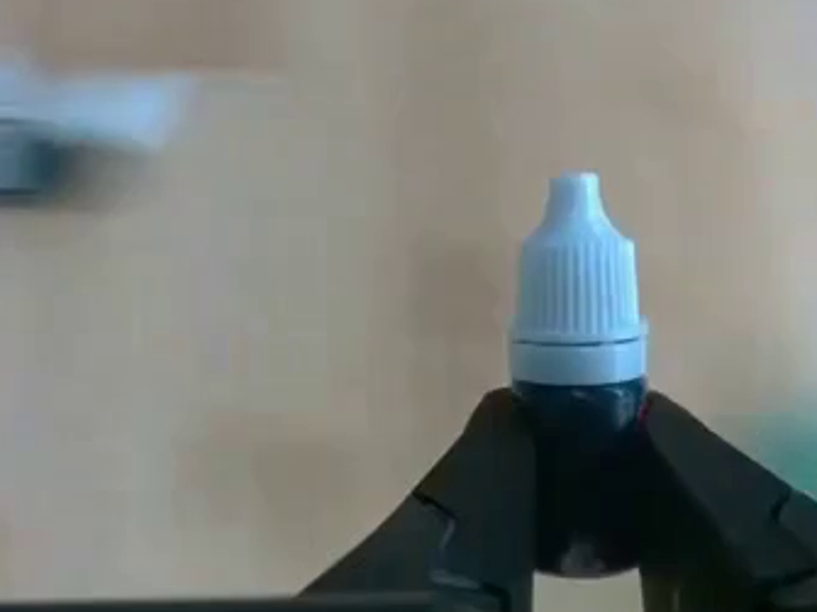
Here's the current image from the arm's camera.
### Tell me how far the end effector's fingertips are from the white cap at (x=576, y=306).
2.4 centimeters

